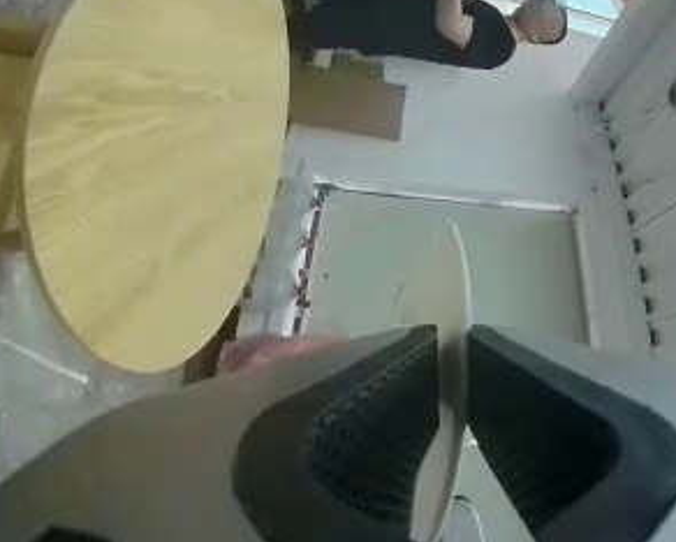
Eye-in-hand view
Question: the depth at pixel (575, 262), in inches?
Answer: roughly 82.5 in

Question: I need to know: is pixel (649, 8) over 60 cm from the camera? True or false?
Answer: true

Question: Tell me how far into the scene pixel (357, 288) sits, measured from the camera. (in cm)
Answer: roughly 219.9 cm

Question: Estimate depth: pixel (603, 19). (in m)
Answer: roughly 2.581 m

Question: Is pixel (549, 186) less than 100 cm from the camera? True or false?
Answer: false

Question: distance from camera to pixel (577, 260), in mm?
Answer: roughly 2091 mm

